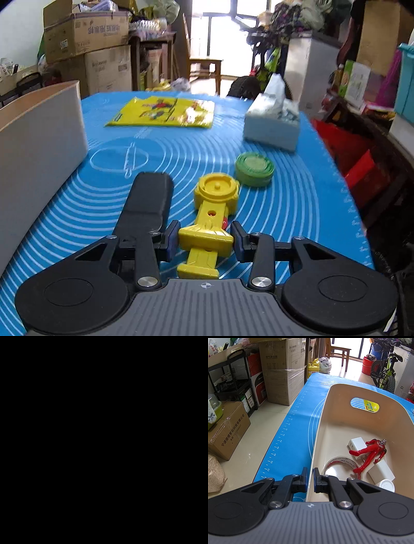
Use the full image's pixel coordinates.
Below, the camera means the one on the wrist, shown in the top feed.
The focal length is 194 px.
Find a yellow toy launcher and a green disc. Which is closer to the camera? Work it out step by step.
Yellow toy launcher: at (209, 219), depth ≈ 14.2 cm
Green disc: at (255, 169), depth ≈ 22.5 cm
Comparison: 14.2 < 22.5
Answer: yellow toy launcher
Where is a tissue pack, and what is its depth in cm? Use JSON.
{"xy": [272, 126], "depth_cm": 28.6}
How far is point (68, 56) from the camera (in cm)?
60.0
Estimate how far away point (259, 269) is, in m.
0.066
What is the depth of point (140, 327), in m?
0.037
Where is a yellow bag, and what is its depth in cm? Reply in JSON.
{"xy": [163, 112], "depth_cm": 38.2}
